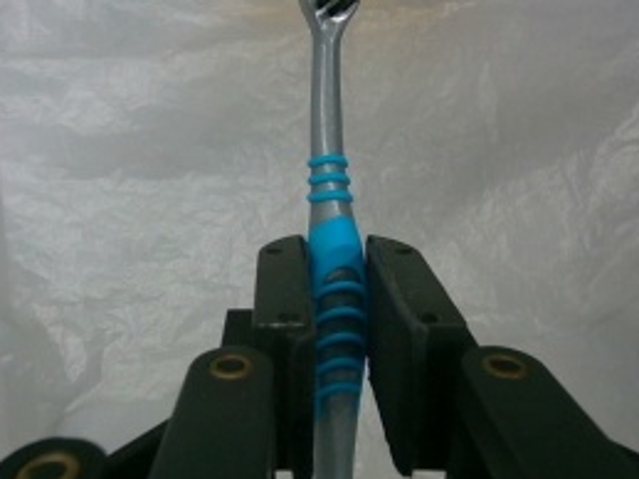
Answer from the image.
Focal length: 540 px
How far apart, point to point, are point (92, 248) and the toothbrush near (329, 196)? (in cm) Roughly is fine.

Looks like 12cm.

Which is closer: point (492, 179), the toothbrush near (329, 196)?

Going with the toothbrush near (329, 196).

I'd like the distance from the camera to point (243, 188). (in cm) Roughly is fine.

About 21cm from the camera.

Range to point (62, 406)? (in cm) Roughly is fine.

The camera is 17cm from point (62, 406).

In this image, is point (373, 287) over 6cm away from the camera? Reply YES or NO.

YES.

Are the camera and point (92, 248) separated by more than 8.5cm? Reply YES or NO.

YES.

